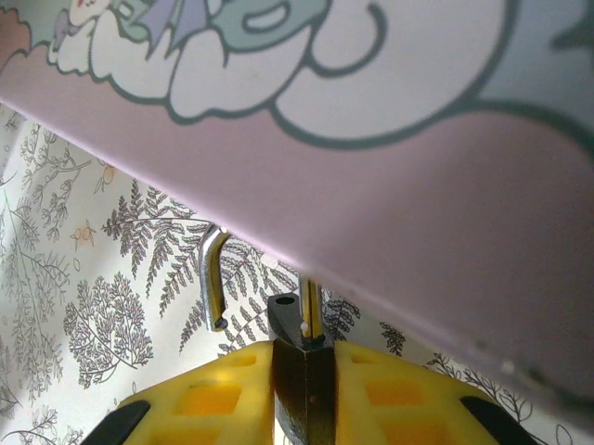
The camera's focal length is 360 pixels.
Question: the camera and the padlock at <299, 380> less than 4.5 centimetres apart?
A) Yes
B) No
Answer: B)

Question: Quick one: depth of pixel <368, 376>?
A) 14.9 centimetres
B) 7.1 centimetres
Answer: B)

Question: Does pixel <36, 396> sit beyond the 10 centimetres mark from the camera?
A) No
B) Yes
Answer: B)

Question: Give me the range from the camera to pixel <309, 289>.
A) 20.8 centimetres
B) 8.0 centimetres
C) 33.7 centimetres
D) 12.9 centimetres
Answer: B)

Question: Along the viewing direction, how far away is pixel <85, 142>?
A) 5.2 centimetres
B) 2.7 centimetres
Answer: A)

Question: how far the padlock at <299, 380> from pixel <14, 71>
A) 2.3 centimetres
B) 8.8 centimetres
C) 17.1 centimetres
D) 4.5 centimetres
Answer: B)

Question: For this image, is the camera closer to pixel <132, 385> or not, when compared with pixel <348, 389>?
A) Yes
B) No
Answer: B)

